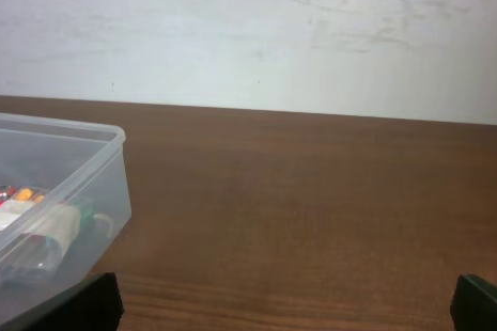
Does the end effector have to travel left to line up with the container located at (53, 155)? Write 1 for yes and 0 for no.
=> 1
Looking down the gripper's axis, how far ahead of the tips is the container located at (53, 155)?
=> 25.9 cm from the fingertips.
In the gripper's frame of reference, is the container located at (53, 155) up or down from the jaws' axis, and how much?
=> It's 7.2 cm down.
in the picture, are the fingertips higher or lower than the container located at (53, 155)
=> In the picture, the fingertips appear lower than the container located at (53, 155).
